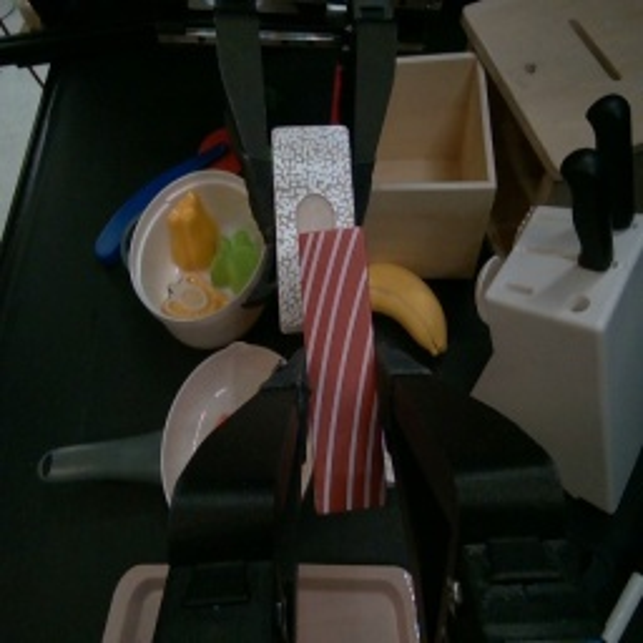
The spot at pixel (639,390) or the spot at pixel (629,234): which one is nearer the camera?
spot at pixel (629,234)
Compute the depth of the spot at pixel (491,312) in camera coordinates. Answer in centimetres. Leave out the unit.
23.5
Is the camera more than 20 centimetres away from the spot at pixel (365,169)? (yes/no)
no
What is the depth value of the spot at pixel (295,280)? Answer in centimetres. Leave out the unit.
13.9
